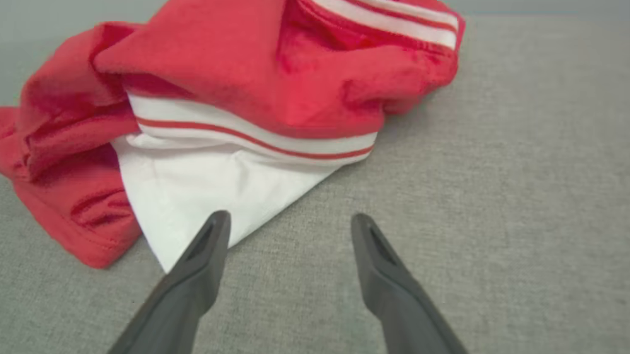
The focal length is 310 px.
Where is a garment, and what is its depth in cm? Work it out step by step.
Position in the image: (249, 86)
Edge pixels: (165, 4), (293, 200)
Span in the image = sqrt((293 - 165)**2 + (200 - 4)**2) = 234 px
Actual span ~ 10.8 cm
Depth = focal length * actual span / span in the image = 310 * 10.8 / 234 = 14.3 cm
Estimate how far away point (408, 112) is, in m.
0.19
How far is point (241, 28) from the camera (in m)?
0.14
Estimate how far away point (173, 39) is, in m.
0.13
